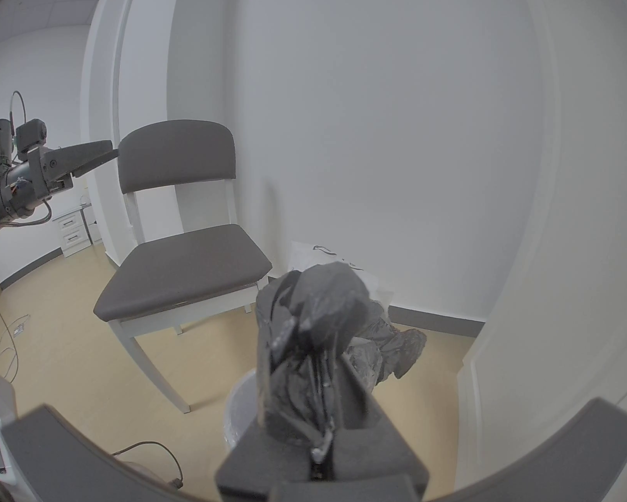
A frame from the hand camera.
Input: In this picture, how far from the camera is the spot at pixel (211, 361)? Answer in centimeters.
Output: 65.2
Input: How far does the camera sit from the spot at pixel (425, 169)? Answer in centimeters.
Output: 54.4
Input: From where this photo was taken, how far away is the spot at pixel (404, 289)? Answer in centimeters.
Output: 73.0
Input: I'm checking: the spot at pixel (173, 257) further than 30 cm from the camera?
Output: yes
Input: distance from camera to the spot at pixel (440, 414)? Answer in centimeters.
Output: 44.2
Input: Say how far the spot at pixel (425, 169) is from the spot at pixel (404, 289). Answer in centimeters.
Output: 44.3
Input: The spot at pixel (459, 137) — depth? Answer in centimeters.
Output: 46.0
